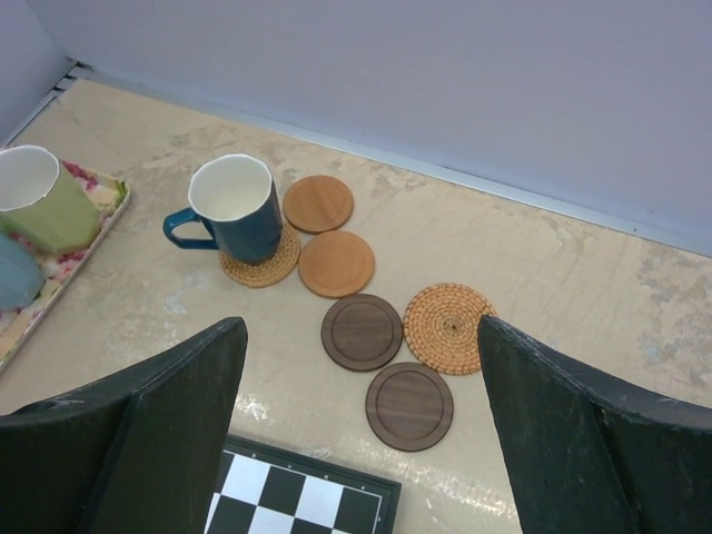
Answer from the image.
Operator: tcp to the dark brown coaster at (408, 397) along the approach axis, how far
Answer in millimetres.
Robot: ~110 millimetres
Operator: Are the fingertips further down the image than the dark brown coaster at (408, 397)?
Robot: nope
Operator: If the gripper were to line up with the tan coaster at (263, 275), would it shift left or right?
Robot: left
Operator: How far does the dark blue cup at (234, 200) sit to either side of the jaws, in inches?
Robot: left 5.5 inches
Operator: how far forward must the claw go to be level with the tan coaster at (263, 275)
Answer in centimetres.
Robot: ~24.7 centimetres
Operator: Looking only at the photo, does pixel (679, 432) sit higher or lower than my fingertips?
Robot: lower
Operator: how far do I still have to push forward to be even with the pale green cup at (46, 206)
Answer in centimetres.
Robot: ~25.4 centimetres
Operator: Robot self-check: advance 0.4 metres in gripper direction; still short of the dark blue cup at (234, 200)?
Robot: nope
